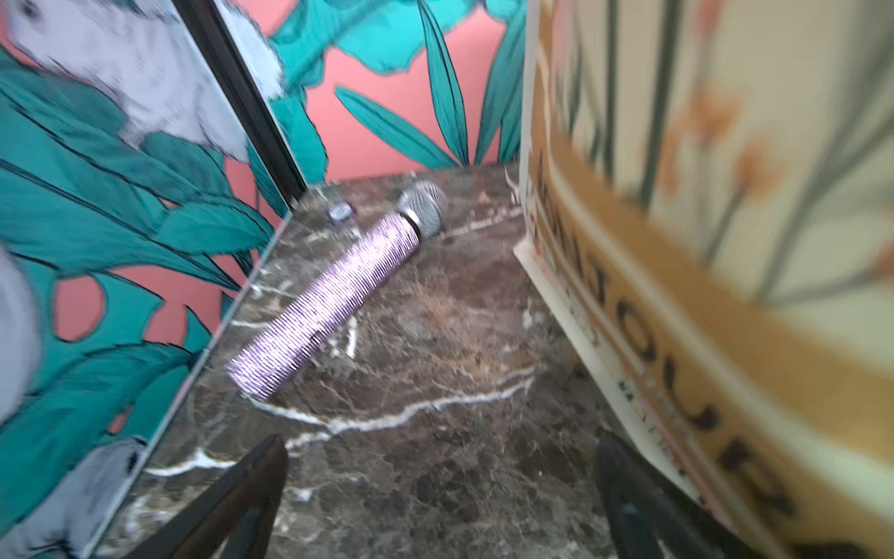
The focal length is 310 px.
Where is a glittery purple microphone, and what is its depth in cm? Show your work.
Pixel: (328, 299)
Edges: (240, 389), (442, 191)
Apparent size = sqrt((442 - 240)^2 + (389 - 191)^2) = 283 px
Real size: about 23.2 cm
Depth = focal length * real size / apparent size = 310 * 23.2 / 283 = 25.4 cm
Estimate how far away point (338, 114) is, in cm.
43.3
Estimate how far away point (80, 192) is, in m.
0.25
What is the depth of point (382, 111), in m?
0.43
